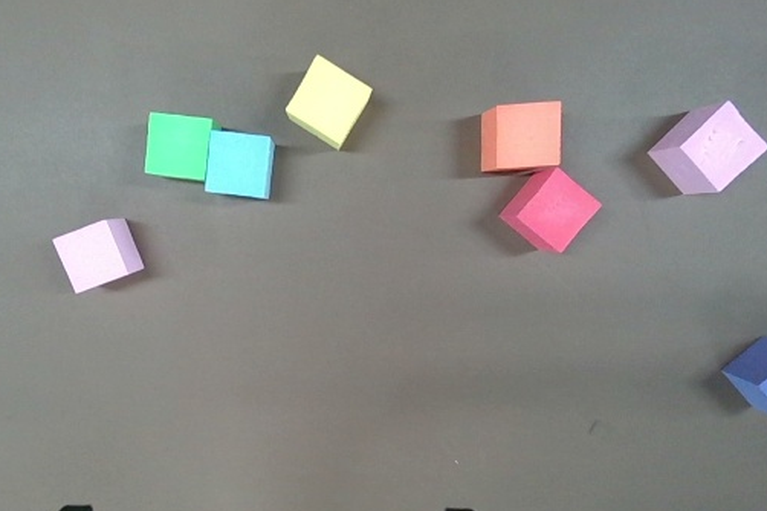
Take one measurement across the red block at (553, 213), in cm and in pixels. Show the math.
True size: about 7.3 cm
Edges: (522, 186), (577, 233)
Size in the image = sqrt((577 - 522)^2 + (233 - 186)^2) = 72 px
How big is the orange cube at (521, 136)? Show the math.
True size: about 7.4 cm
Edges: (482, 136), (559, 136)
Size in the image = 559 - 482 = 77 px
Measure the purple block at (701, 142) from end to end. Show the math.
True size: about 8.0 cm
Edges: (681, 119), (733, 177)
Size in the image = sqrt((733 - 681)^2 + (177 - 119)^2) = 78 px
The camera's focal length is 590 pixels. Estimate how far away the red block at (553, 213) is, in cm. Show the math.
Depth = focal length * true size / size in the image = 590 * 7.3 / 72 = 59.8 cm
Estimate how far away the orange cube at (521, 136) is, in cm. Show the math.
Depth = focal length * true size / size in the image = 590 * 7.4 / 77 = 56.7 cm
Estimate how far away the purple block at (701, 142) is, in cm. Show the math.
Depth = focal length * true size / size in the image = 590 * 8.0 / 78 = 60.5 cm
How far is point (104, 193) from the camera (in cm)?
65.1
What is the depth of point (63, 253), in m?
0.60
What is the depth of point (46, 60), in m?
0.63
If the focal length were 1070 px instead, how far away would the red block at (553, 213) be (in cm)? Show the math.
Depth = focal length * true size / size in the image = 1070 * 7.3 / 72 = 108.5 cm
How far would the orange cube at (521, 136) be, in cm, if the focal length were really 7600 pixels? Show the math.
Depth = focal length * true size / size in the image = 7600 * 7.4 / 77 = 730.4 cm
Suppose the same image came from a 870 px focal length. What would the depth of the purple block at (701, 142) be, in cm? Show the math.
Depth = focal length * true size / size in the image = 870 * 8.0 / 78 = 89.2 cm
